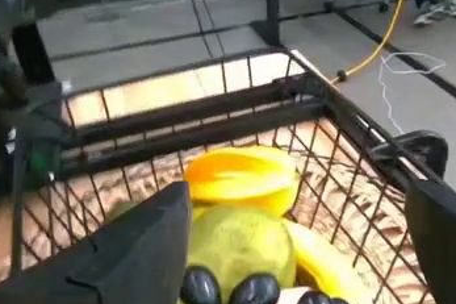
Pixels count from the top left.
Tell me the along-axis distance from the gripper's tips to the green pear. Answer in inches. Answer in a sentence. The gripper's remaining advance to be level with the green pear is 4.8 in.
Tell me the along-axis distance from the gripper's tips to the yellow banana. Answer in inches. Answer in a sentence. The gripper's remaining advance to be level with the yellow banana is 8.3 in.
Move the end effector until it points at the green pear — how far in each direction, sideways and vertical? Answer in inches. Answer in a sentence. The planar move that aligns the end effector with the green pear is 1.1 in left and 4.1 in down.
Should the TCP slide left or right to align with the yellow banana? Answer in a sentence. Relative to my fingers, the yellow banana is on my left.
